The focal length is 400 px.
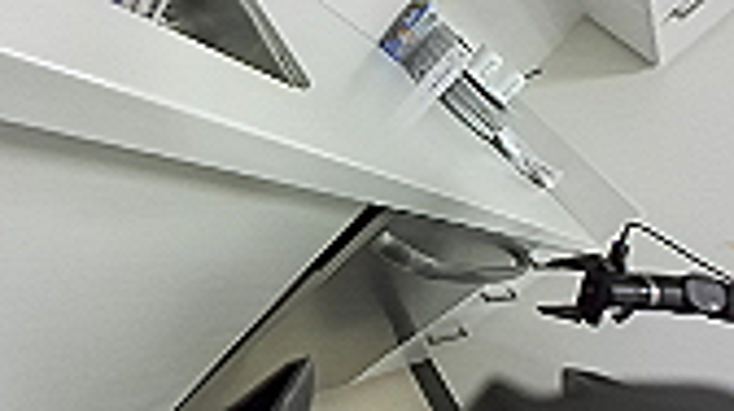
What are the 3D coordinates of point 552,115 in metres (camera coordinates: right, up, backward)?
(0.670, 0.324, -1.427)

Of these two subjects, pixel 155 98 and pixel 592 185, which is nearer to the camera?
pixel 155 98

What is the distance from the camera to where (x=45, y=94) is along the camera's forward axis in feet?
0.65

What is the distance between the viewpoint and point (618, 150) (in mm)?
1316

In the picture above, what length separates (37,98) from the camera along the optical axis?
197 mm

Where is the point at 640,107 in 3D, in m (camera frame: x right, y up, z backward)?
(0.892, 0.322, -1.292)

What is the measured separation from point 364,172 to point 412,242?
8.97 inches

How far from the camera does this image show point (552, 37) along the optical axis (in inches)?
54.45

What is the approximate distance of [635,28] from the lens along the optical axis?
1.14 meters

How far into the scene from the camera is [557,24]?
1.34 metres

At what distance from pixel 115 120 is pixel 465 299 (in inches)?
40.57

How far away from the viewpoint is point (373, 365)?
1292 millimetres

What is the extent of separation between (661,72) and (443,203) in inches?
48.38

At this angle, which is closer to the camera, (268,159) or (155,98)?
(155,98)

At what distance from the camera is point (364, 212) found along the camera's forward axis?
0.51 meters

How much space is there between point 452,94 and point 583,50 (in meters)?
0.64

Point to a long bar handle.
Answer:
[447, 260]

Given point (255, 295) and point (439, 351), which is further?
point (439, 351)

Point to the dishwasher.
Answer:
(329, 316)
